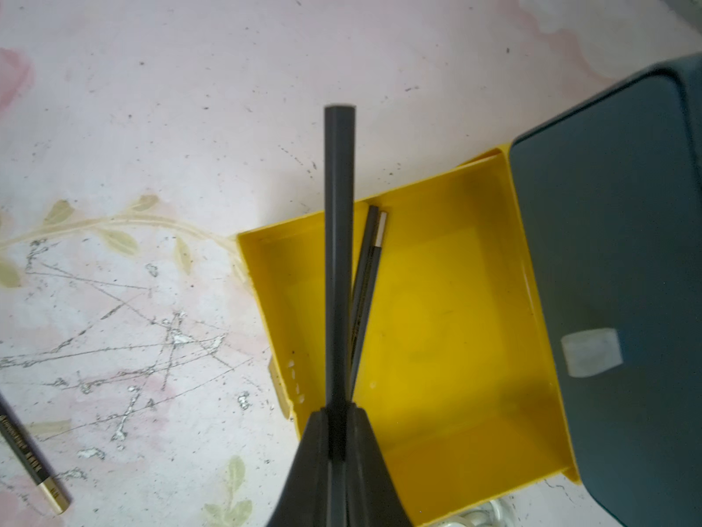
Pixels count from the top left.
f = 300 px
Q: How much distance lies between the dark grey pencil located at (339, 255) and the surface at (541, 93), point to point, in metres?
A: 0.272
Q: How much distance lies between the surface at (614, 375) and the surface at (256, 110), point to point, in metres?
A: 0.252
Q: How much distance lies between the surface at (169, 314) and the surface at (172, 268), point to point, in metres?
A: 0.031
